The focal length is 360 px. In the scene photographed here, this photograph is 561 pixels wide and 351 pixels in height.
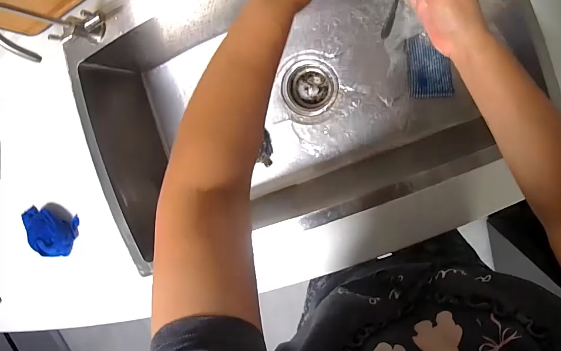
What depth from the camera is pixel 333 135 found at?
0.68 metres

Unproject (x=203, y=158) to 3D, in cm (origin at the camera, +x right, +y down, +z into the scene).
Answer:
(-5.7, -1.1, 25.9)

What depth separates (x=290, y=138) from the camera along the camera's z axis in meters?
0.70

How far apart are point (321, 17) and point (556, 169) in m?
0.53

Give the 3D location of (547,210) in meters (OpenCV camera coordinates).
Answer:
(0.237, 0.039, 0.261)

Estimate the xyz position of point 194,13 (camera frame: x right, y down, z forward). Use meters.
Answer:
(-0.155, -0.262, 0.550)

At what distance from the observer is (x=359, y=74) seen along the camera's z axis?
2.139 ft

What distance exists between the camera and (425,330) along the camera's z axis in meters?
0.28

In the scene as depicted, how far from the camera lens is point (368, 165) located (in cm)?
68.6

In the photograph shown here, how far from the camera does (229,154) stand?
265 mm

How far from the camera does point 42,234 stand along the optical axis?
0.56 m

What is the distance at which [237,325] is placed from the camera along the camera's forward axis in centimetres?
21.2

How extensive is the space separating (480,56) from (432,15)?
62 mm

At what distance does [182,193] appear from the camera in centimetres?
25.1
